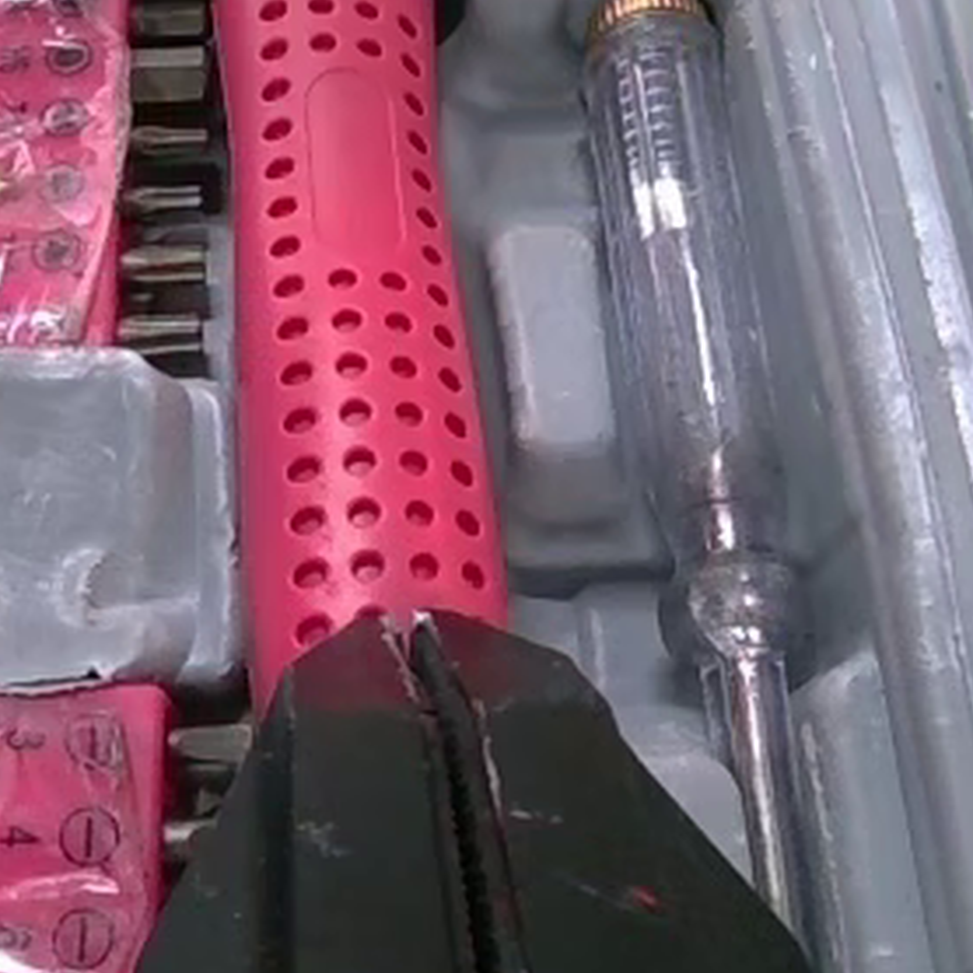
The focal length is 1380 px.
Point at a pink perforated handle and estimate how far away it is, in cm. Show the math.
Location: (351, 306)
Opposite edges: (236, 314), (455, 297)
Apparent size = sqrt((455 - 236)^2 + (314 - 297)^2) = 220 px
Physical size: about 2.0 cm
Depth = focal length * physical size / apparent size = 1380 * 2.0 / 220 = 12.5 cm
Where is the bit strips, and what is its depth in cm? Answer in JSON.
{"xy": [54, 75], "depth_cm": 13.8}
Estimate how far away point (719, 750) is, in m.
0.113
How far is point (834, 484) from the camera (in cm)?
11.7
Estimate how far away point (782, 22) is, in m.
0.131
